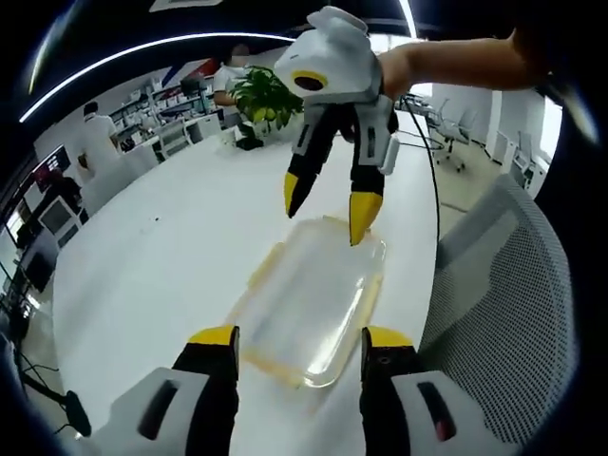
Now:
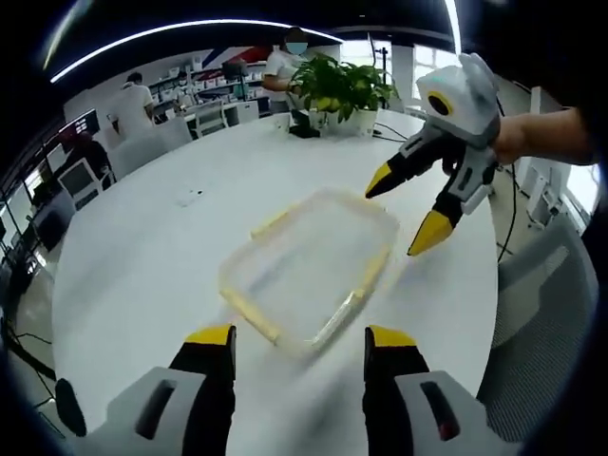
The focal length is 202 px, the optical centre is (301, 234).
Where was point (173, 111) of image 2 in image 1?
[139, 134]
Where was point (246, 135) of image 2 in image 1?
[199, 154]
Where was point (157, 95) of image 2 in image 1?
[121, 121]
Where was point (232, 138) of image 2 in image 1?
[187, 159]
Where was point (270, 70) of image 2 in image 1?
[218, 86]
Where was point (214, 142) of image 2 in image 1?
[172, 166]
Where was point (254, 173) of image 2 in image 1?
[200, 193]
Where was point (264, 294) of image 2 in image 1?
[201, 295]
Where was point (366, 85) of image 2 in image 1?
hidden
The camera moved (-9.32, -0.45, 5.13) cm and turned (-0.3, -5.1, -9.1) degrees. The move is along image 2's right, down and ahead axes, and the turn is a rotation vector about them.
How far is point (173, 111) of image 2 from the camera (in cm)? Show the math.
Match in image 1: (139, 134)
Lens distortion: too large to triangulate
Estimated depth ≈ 354.9 cm
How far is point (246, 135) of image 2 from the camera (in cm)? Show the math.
Match in image 1: (199, 154)
Lens distortion: too large to triangulate
Estimated depth ≈ 76.2 cm
